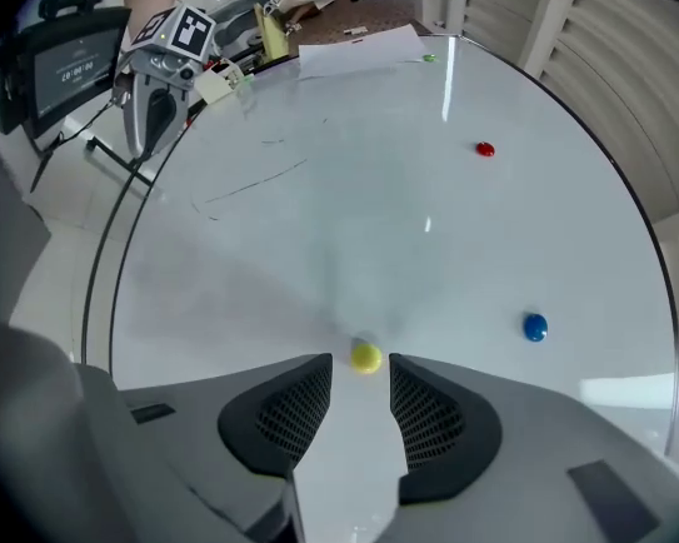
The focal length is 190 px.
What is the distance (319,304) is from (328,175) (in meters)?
0.13

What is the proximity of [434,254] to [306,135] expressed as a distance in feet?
0.75

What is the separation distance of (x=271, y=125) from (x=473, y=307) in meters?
0.37

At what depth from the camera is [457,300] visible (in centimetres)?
11.6

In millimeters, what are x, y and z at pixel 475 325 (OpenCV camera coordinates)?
(92, 39, 107)

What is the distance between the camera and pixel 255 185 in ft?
0.72

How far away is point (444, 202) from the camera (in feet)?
0.45

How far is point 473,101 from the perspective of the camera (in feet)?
0.52

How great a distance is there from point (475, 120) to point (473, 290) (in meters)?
0.21

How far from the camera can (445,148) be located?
15.2 cm

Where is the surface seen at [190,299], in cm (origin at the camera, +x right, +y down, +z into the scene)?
(-18.2, 3.6, 20.3)

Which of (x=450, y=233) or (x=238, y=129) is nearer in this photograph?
(x=450, y=233)

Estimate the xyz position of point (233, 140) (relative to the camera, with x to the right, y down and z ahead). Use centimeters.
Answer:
(-20.7, -24.0, 29.1)

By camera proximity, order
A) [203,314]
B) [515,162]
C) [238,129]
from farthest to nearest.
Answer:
[238,129], [203,314], [515,162]

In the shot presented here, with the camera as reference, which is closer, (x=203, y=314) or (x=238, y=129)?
(x=203, y=314)

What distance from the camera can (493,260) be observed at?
0.11 metres

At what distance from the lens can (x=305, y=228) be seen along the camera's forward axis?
0.17 m

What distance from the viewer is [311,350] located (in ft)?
0.46

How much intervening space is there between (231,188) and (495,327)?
13.04 inches

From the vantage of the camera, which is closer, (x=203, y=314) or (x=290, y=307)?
(x=290, y=307)

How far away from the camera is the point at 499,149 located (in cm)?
13.2

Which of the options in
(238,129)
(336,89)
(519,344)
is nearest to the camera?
(519,344)

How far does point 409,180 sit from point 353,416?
0.651ft
